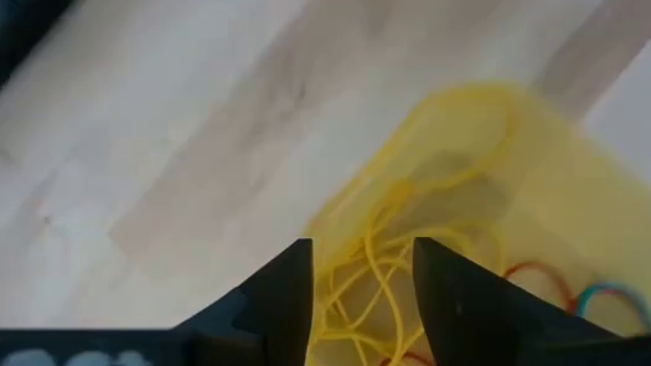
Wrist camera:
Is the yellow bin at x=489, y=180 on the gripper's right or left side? right
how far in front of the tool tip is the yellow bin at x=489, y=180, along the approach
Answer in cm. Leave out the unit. 7
